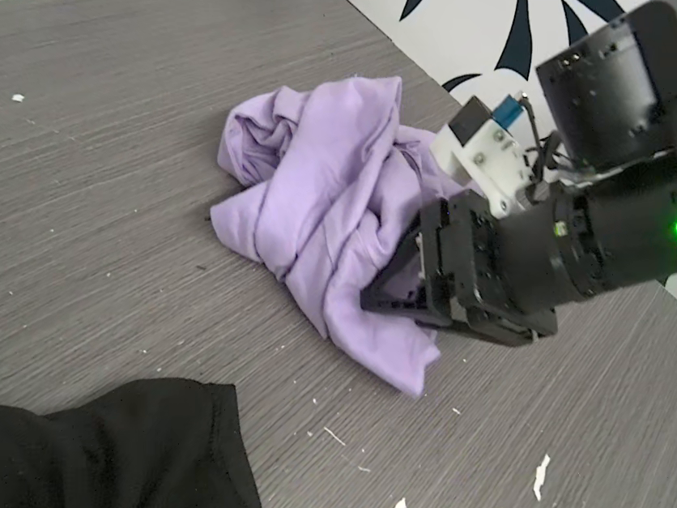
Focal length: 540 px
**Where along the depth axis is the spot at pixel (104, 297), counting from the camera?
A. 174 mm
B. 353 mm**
B. 353 mm

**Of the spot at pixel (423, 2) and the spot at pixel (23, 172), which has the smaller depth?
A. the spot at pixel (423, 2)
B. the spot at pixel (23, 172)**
B. the spot at pixel (23, 172)

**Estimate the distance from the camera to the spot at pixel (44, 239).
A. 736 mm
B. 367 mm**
B. 367 mm

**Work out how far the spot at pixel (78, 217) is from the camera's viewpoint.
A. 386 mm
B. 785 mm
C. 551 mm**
A. 386 mm

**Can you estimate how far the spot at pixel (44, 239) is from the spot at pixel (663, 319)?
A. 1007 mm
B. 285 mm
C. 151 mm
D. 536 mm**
D. 536 mm

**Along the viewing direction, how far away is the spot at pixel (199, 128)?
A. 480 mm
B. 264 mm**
A. 480 mm

